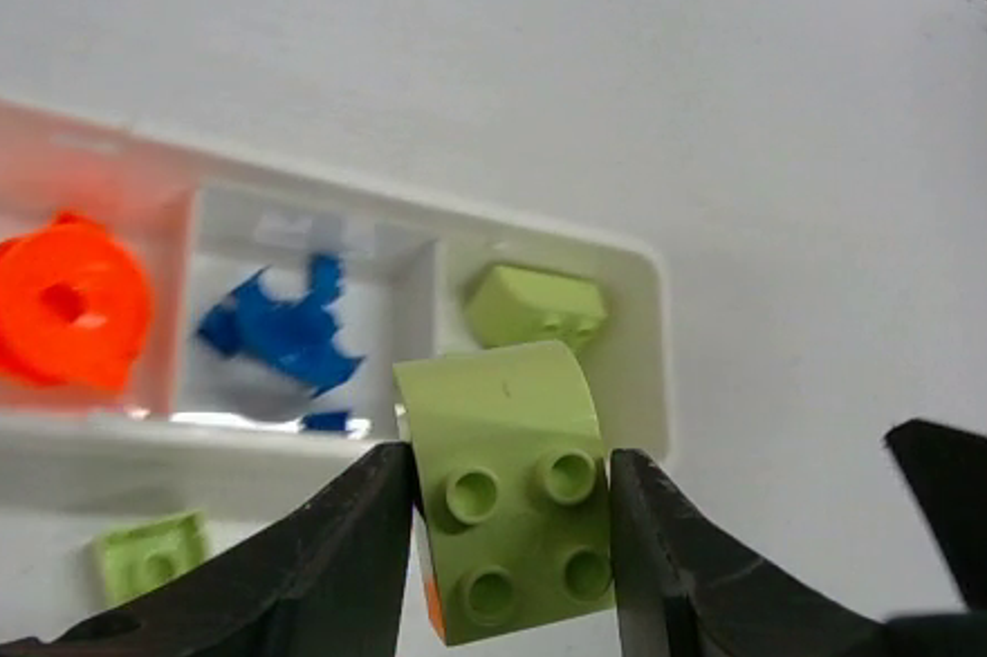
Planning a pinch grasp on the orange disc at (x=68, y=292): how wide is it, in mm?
49 mm wide.

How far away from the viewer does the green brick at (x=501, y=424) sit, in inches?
I'd estimate 5.6 in.

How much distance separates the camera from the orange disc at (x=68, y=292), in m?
About 0.269 m.

